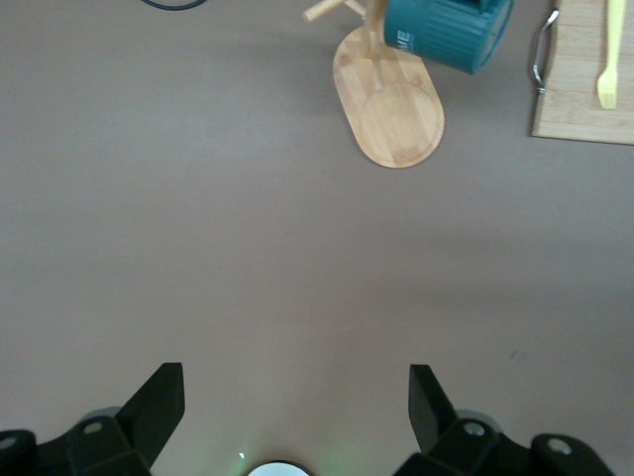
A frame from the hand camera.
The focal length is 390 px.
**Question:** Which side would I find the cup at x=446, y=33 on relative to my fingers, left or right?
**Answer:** right

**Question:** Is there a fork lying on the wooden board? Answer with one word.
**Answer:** Yes

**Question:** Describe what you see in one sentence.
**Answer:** Below my two black gripper fingers is a plain grey surface with a blue mug hanging on a wooden stand, a wooden board with a yellow-green fork on it, part of a dark cable, and a round white object at the bottom edge.

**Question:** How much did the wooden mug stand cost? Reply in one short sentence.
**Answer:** I can't tell its price from the image.

